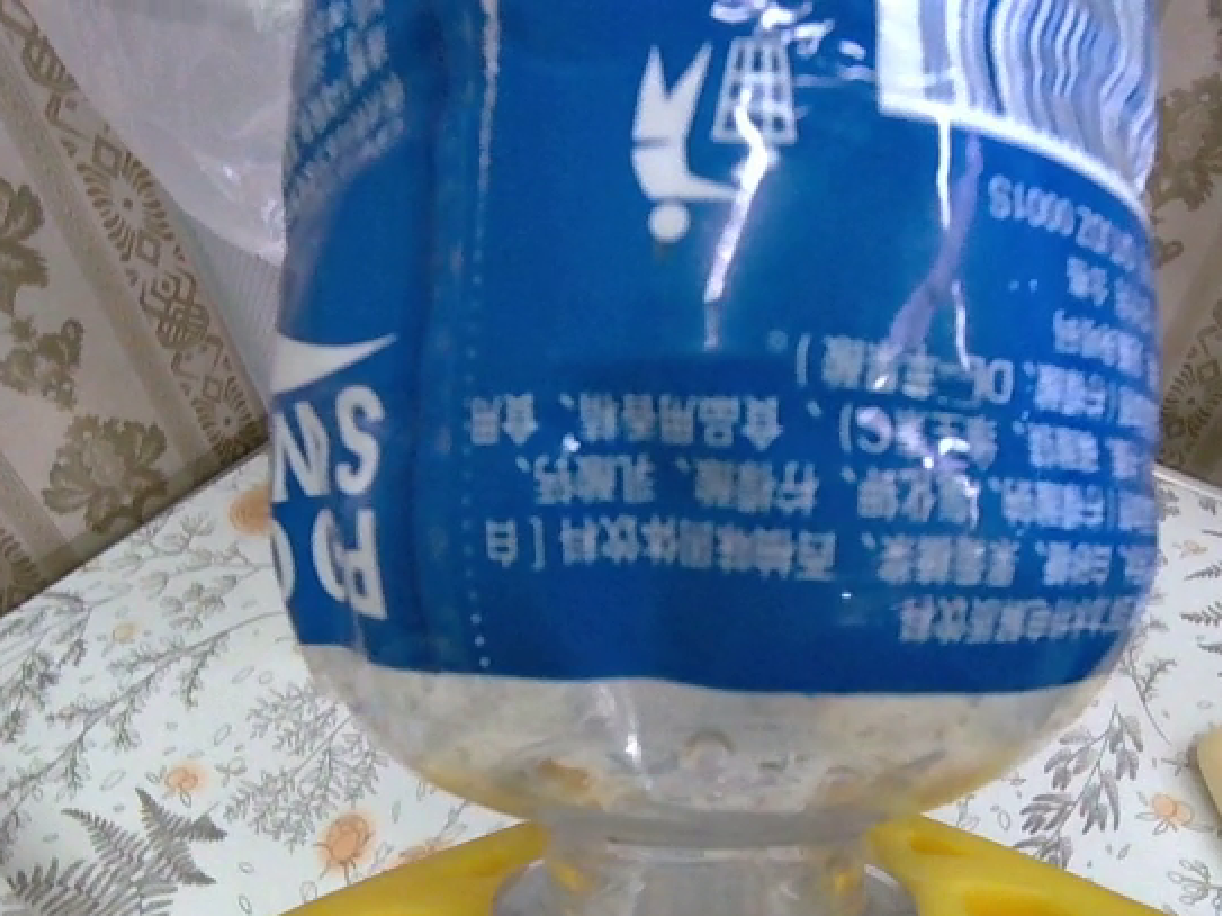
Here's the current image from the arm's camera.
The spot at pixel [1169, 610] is 0 cm above the table.
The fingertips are 26 cm off the table.
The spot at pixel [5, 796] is 0 cm above the table.
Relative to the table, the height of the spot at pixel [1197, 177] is 14 cm.
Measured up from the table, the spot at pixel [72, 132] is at 18 cm.
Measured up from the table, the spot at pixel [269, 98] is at 26 cm.
